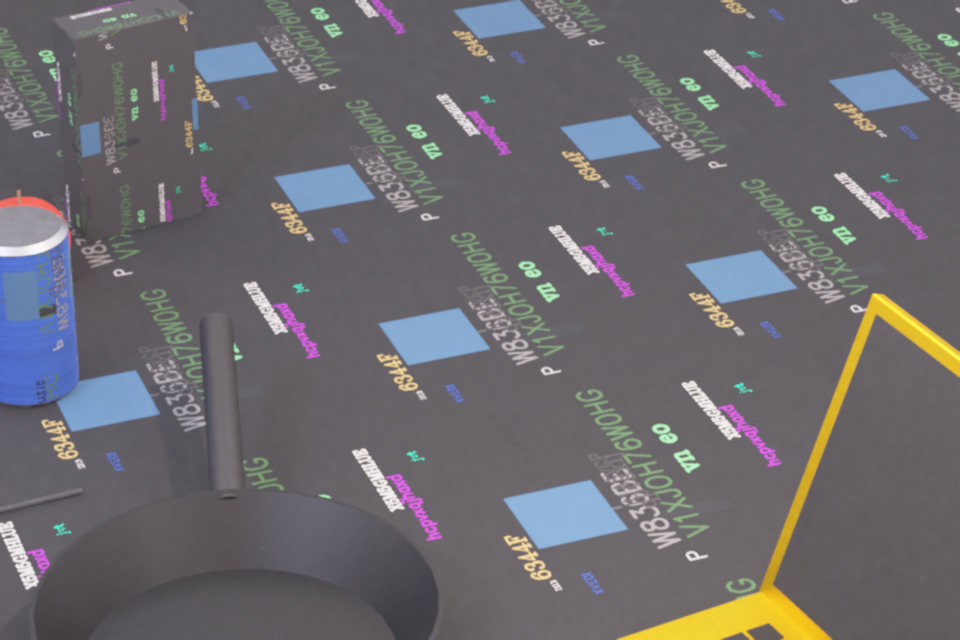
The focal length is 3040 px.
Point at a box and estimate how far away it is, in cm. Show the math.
Location: (128, 117)
Edge pixels: (60, 125), (197, 115)
Size in pixels = √((197 - 60)² + (125 - 115)²) = 137 px
True size ≈ 9.9 cm
Distance = focal length × true size / size in pixels = 3040 × 9.9 / 137 = 219.7 cm
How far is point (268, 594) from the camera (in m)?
1.84
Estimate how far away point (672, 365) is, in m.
2.08
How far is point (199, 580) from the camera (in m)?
1.85
